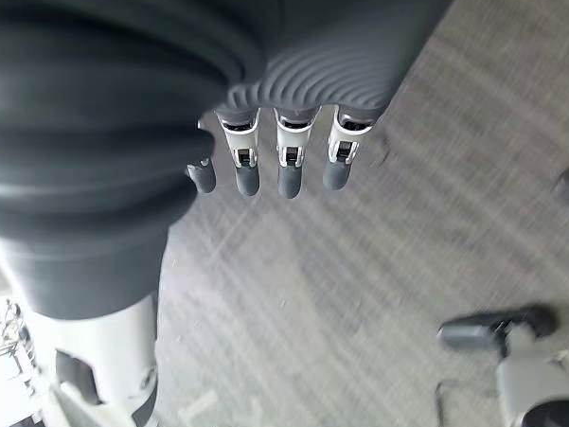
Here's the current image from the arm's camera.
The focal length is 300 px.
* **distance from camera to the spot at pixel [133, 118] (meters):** 0.053
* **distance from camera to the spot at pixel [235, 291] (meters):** 0.950
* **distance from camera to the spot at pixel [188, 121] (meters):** 0.065
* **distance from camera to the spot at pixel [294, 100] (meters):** 0.100
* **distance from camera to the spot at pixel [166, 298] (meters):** 1.174
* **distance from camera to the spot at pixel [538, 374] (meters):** 0.408
